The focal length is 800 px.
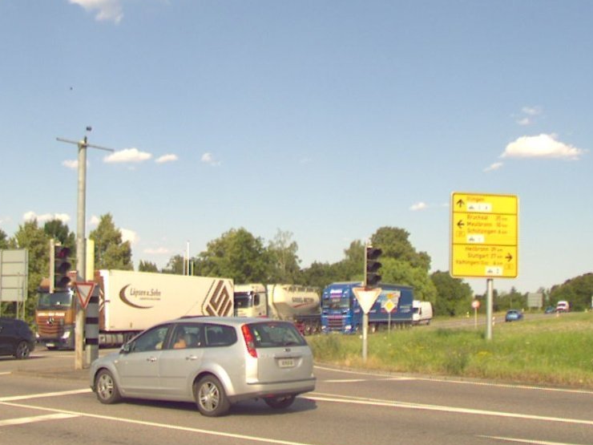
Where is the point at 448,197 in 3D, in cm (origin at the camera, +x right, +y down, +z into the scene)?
(438, -66, 2477)

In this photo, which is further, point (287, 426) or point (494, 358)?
point (494, 358)

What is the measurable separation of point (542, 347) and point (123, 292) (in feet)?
79.4

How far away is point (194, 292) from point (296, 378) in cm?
3607

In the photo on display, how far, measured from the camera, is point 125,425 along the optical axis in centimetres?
1102

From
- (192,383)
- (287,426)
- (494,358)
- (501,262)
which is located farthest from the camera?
(501,262)

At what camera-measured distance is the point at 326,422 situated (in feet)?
37.5

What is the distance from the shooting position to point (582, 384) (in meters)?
16.7

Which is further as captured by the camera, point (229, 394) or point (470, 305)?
point (470, 305)

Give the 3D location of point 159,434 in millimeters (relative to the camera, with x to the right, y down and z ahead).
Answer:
(-1790, 2680, 10125)

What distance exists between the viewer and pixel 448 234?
2450 centimetres

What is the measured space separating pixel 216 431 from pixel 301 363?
2142mm

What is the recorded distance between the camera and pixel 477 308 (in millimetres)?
69544

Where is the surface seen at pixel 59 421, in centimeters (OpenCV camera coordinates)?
(-352, 286, 1136)

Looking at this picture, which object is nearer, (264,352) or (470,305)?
(264,352)

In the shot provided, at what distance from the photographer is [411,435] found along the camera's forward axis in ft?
33.1

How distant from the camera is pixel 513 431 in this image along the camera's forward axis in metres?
10.6

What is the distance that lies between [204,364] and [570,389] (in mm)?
8460

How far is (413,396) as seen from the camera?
50.4 ft

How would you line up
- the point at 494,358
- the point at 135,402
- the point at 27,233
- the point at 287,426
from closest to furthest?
the point at 287,426
the point at 135,402
the point at 494,358
the point at 27,233

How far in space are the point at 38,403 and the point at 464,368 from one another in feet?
33.3

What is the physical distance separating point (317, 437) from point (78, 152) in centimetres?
1408

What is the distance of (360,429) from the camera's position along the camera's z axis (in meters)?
10.8
